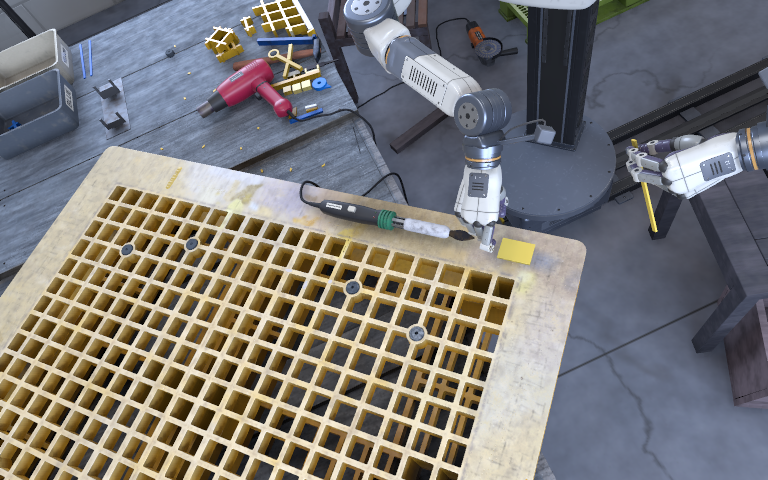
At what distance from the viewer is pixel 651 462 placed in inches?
61.26

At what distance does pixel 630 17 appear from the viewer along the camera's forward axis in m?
2.411

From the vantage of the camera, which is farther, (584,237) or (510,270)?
(584,237)

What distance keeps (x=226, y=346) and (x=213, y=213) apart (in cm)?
33.3

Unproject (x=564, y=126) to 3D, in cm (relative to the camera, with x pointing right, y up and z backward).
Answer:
(57.7, 36.3, -175.1)

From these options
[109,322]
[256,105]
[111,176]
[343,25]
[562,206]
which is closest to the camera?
[109,322]

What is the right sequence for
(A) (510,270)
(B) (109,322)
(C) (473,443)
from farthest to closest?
(B) (109,322)
(A) (510,270)
(C) (473,443)

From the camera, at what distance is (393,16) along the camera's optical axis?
3.336 feet

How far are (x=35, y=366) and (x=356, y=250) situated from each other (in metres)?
0.713

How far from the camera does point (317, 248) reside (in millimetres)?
1205

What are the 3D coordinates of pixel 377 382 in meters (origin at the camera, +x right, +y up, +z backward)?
(-0.011, -0.251, -0.964)

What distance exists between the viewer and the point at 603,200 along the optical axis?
1867 millimetres

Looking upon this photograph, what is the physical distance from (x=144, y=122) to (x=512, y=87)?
4.869 feet

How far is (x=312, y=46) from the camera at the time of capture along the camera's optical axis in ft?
5.525

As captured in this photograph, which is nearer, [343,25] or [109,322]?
[109,322]

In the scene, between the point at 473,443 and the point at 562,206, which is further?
the point at 562,206

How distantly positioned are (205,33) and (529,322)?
4.856 ft

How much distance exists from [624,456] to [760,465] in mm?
346

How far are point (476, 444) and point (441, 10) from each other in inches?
91.94

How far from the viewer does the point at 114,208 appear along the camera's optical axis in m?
1.310

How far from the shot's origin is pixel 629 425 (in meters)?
1.615

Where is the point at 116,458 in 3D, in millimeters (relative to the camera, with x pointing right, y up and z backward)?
(-487, -398, -997)

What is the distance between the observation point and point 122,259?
1.227 metres
